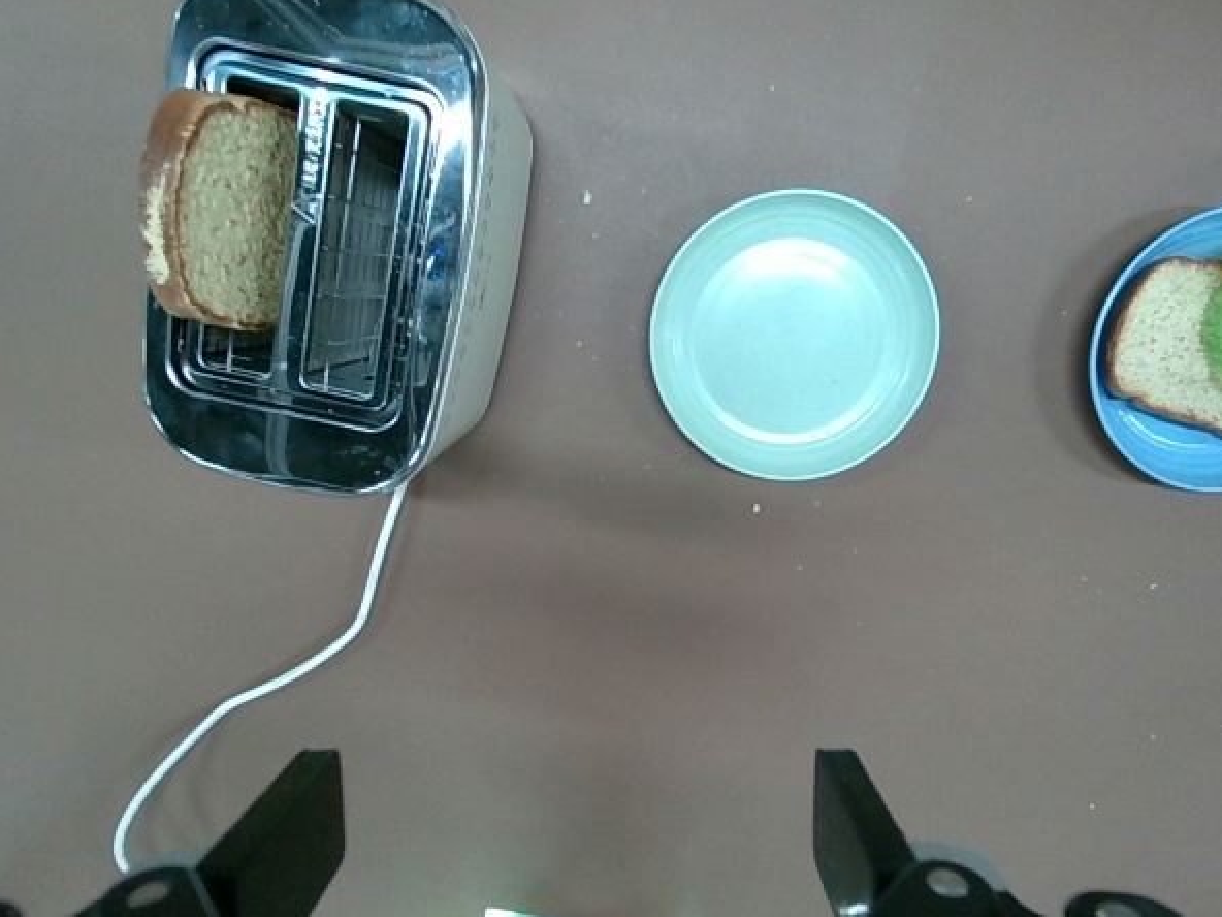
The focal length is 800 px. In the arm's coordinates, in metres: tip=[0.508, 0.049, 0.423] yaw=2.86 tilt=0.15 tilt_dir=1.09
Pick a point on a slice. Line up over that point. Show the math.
Slice: pixel (219, 153)
Spot straight below the gripper: (636, 406)
Error right in the picture ~ -0.178 m
Error up in the picture ~ 0.154 m
Picture right, in the arm's axes = (cos(yaw), sin(yaw)) = (cos(2.86), sin(2.86)) = (-0.961, 0.278)
Picture up, in the arm's axes = (-sin(yaw), cos(yaw)) = (-0.278, -0.961)
Move = error right * picture right + error up * picture up = -0.178 * (-0.961, 0.278) + 0.154 * (-0.278, -0.961) = (0.128, -0.197) m
Goal = tip + move = (0.508, 0.049) + (0.128, -0.197) = (0.636, -0.148) m
Distance to move = sqrt(0.128**2 + (-0.197)**2) = 0.235 m
Lined up before moving (within 0.02 m)? 0.235 >= 0.02, so no
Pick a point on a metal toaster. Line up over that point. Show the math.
Metal toaster: pixel (374, 370)
Spot straight below the gripper: (636, 406)
Error right in the picture ~ -0.126 m
Error up in the picture ~ 0.052 m
Picture right, in the arm's axes = (cos(yaw), sin(yaw)) = (cos(2.86), sin(2.86)) = (-0.961, 0.278)
Picture up, in the arm's axes = (-sin(yaw), cos(yaw)) = (-0.278, -0.961)
Move = error right * picture right + error up * picture up = -0.126 * (-0.961, 0.278) + 0.052 * (-0.278, -0.961) = (0.107, -0.085) m
Goal = tip + move = (0.508, 0.049) + (0.107, -0.085) = (0.615, -0.036) m
Distance to move = sqrt(0.107**2 + (-0.085)**2) = 0.137 m
Lined up before moving (within 0.02 m)? 0.137 >= 0.02, so no
